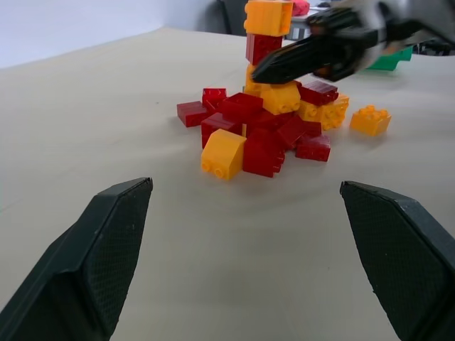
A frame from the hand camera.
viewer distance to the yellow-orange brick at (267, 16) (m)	0.28
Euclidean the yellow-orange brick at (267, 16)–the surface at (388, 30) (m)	0.11
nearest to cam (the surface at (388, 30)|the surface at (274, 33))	surface at (388, 30)
